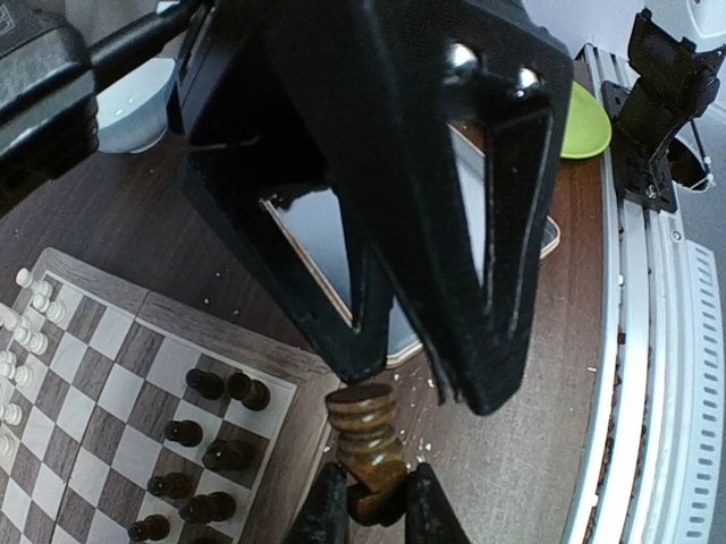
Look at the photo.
In this image, the depth of the spot at pixel (x=196, y=516) is roughly 13.8 cm.
Compared with the spot at pixel (x=616, y=408), the spot at pixel (x=601, y=204) is farther from the lens by 7.2 cm.
Looking through the camera, the spot at pixel (x=533, y=470) is about 20.1 cm away.
Between the spot at pixel (x=465, y=295) and the spot at pixel (x=359, y=408), the one that comes first in depth is the spot at pixel (x=465, y=295).
The segment joining the spot at pixel (x=616, y=408) and the spot at pixel (x=465, y=295) has a length of 23.6 cm.
The spot at pixel (x=533, y=470) and the spot at pixel (x=601, y=204) are 22.8 cm apart.
